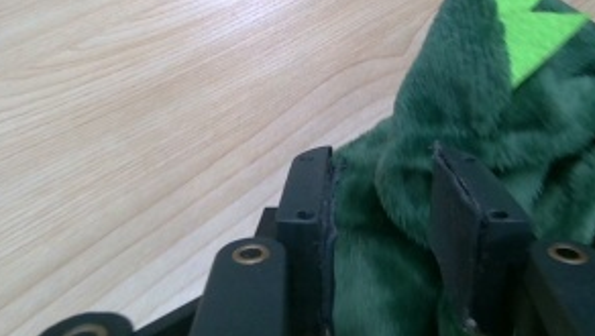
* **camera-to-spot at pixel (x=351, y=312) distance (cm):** 15.3
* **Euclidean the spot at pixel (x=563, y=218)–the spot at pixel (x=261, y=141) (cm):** 13.3
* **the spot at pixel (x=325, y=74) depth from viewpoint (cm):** 23.5
